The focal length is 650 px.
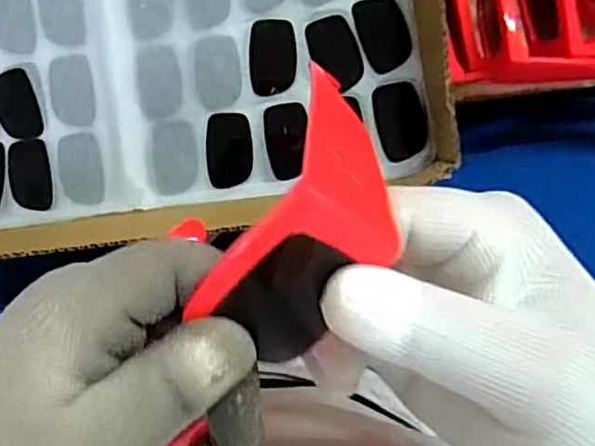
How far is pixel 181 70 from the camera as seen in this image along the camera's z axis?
427 millimetres

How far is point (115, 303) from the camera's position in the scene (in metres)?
0.20

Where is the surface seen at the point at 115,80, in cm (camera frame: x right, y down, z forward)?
(-12.4, -9.7, 42.4)

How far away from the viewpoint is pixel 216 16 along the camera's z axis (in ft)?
1.38

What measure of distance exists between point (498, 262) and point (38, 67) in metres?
0.34

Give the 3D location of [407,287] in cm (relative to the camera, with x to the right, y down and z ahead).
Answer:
(3.0, 1.7, 20.0)

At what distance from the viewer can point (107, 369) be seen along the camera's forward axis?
202mm

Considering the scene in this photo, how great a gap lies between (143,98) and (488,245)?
0.28 metres

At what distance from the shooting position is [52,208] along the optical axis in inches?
17.10

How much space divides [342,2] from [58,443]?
33.5 centimetres

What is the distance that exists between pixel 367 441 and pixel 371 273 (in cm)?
13.8

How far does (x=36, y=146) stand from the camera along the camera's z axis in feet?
1.41

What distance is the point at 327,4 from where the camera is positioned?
428 mm

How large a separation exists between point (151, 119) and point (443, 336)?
28.9cm

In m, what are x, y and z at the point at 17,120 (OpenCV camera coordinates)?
(-0.196, -0.071, 0.427)

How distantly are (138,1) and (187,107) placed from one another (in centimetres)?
8.0

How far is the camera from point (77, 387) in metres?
0.20

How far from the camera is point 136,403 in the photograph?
19.5cm
